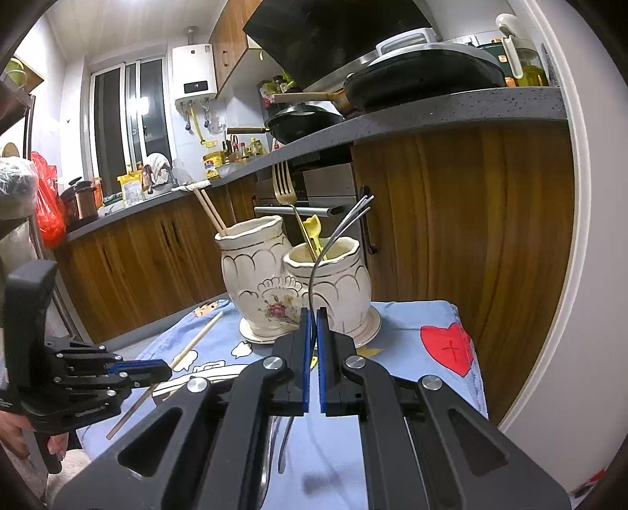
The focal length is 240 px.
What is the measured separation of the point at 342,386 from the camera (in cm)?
7.2

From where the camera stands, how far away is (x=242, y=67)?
117.3 centimetres

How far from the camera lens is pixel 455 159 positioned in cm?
30.0

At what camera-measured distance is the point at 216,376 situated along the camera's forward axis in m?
0.254

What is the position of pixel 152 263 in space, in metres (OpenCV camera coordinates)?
(-0.915, 0.033, 1.179)

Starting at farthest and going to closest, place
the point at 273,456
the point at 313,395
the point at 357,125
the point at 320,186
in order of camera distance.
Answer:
the point at 320,186 > the point at 357,125 > the point at 313,395 > the point at 273,456

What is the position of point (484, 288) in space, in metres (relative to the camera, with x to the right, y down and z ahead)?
(0.288, 0.053, 0.326)

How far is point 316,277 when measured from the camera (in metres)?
0.226

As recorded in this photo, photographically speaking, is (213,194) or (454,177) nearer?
(454,177)

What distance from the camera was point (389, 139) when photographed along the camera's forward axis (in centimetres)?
39.0

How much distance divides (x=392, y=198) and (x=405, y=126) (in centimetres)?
14.8

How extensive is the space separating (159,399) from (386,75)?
548 mm

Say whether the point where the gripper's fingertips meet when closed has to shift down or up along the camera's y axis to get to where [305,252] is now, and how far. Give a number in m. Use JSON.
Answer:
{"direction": "up", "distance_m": 0.043}

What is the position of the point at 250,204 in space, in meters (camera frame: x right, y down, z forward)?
(-0.289, -0.249, 1.111)

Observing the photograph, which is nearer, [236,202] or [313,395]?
[313,395]

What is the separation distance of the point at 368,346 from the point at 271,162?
0.658m

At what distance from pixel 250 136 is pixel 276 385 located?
1835 mm

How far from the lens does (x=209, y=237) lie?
1.352 meters

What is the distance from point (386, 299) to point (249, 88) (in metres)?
1.861

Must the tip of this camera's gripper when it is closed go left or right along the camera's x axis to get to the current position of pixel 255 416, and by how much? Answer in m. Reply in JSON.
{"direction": "left", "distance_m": 0.017}

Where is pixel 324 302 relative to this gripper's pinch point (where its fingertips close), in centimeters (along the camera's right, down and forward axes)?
(1.1, 0.6, 9.6)

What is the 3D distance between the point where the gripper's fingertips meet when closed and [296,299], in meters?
0.113

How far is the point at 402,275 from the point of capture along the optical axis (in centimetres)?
48.4

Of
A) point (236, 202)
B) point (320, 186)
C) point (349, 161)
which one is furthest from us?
point (236, 202)

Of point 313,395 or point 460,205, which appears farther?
point 460,205

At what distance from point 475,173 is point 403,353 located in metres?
0.273

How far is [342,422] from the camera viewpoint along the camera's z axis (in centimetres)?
17.5
